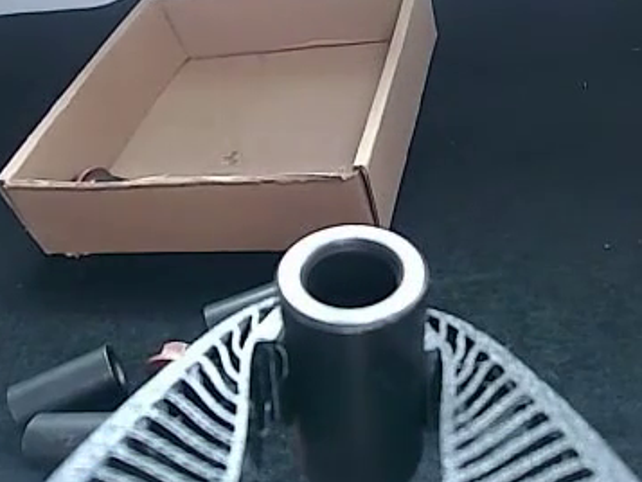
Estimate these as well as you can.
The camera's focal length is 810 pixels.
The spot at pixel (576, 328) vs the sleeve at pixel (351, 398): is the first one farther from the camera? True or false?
true

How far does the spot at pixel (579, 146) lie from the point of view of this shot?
32.0 centimetres

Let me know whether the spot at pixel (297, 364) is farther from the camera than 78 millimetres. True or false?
true

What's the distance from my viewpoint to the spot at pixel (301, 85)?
40.2 centimetres

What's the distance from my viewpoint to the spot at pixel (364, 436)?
11.6 centimetres

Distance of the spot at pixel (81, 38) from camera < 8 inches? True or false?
false

